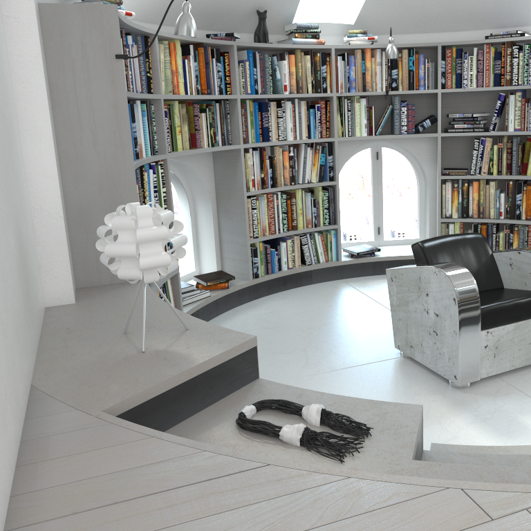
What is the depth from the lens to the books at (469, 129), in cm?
555.8
